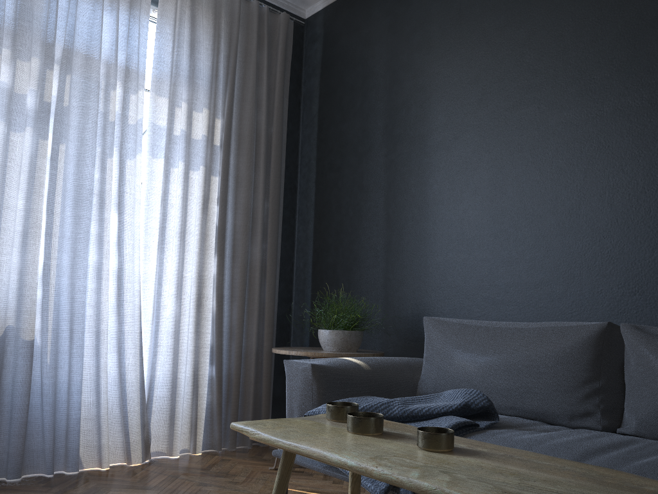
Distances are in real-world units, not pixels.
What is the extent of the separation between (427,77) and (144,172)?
1.65 metres

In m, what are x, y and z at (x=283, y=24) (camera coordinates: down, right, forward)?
(-1.52, -0.30, 3.74)

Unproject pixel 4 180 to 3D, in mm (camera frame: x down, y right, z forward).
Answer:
(-349, -1497, 2626)

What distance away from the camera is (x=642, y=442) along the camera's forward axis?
177cm

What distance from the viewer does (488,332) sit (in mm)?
2356

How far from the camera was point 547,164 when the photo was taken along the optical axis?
102 inches

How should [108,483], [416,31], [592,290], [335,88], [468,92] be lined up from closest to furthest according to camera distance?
[592,290] → [108,483] → [468,92] → [416,31] → [335,88]

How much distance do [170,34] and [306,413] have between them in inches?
91.7

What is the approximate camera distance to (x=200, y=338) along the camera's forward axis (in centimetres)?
323

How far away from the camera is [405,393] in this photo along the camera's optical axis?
2555 millimetres

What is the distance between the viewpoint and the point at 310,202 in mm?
3891

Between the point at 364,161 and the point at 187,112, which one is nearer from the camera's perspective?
the point at 187,112

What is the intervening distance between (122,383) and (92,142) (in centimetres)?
123

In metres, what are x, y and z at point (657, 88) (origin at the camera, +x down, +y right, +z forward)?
(-0.66, 1.30, 2.26)

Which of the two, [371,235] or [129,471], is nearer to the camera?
[129,471]

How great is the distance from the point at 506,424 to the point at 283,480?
117 centimetres

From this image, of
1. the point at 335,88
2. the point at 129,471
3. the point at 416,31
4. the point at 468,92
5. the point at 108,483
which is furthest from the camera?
the point at 335,88

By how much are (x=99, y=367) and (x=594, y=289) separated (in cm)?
231

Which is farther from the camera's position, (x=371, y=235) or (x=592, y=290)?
(x=371, y=235)

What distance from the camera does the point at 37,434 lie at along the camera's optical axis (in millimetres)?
2667

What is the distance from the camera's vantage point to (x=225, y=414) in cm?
334

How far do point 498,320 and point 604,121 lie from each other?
99 centimetres

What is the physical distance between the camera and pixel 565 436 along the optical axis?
5.98 feet
